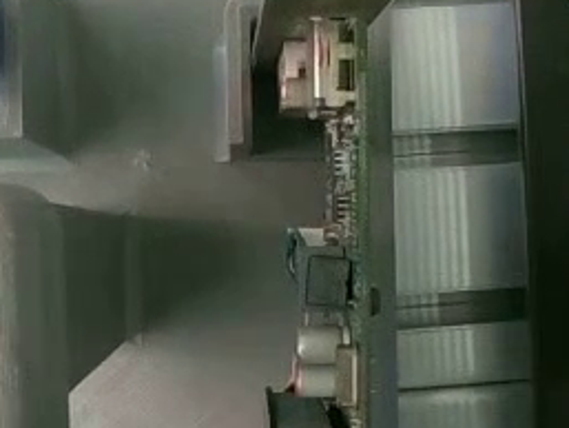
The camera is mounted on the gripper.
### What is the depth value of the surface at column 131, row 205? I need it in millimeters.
approx. 208 millimeters

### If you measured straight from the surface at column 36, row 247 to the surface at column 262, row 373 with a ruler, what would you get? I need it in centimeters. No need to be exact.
approx. 14 centimeters

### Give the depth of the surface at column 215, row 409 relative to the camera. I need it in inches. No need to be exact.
approx. 8 inches

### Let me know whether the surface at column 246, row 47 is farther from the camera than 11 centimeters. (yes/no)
yes

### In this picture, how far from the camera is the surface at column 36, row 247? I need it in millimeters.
approx. 75 millimeters

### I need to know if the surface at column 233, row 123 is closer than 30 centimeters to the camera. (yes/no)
yes

